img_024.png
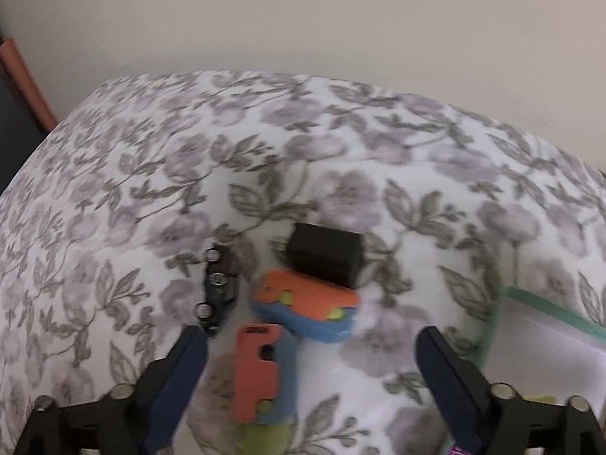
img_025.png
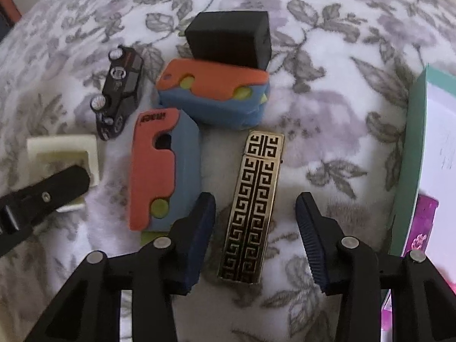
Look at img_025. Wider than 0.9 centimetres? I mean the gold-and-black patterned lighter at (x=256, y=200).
Yes.
